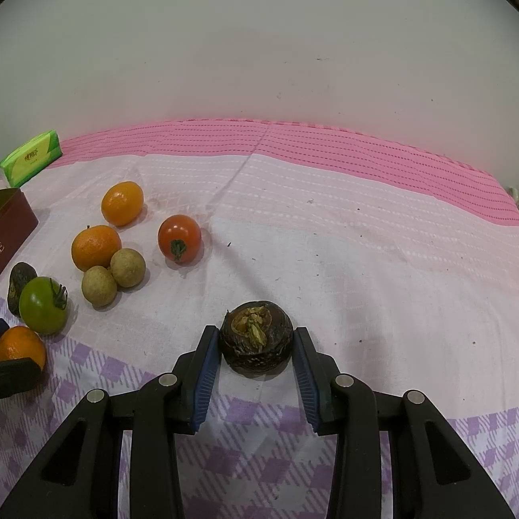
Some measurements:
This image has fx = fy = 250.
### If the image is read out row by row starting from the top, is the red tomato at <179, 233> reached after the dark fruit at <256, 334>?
no

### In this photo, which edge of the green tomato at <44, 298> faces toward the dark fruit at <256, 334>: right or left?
right

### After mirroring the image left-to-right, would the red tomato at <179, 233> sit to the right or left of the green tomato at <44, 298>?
left

